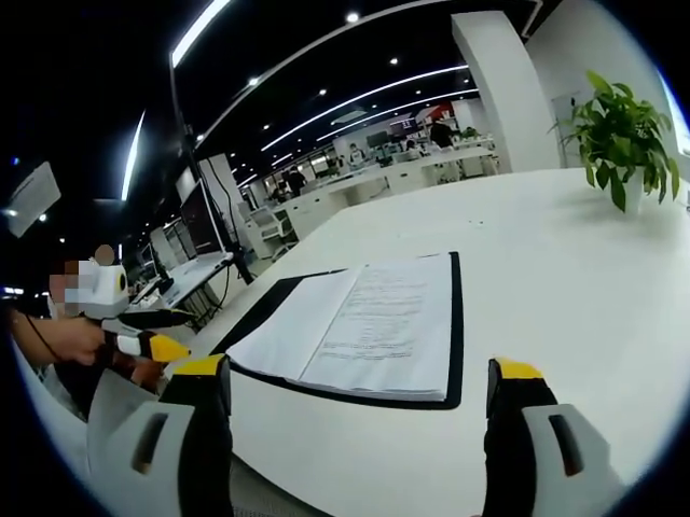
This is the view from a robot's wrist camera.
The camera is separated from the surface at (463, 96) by 4.65 metres.
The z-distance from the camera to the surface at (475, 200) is 0.65 metres.
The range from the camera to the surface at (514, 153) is 1.91 metres.
